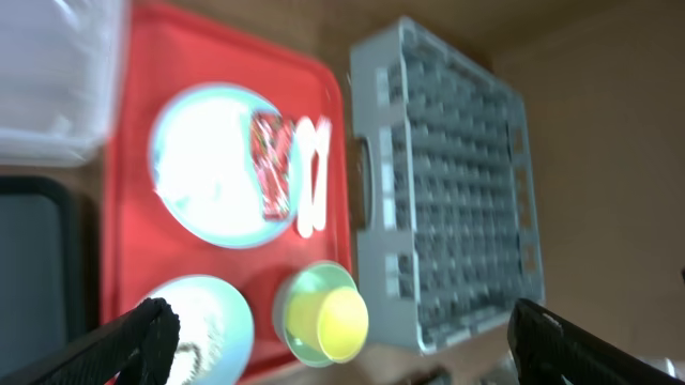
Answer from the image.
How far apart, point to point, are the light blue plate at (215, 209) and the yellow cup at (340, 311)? The distance is about 193 millimetres.
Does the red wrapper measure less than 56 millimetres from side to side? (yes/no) Yes
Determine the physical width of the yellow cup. It measures about 72 millimetres.
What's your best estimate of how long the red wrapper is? My estimate is 131 millimetres.
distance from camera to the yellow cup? Looks like 426 millimetres.
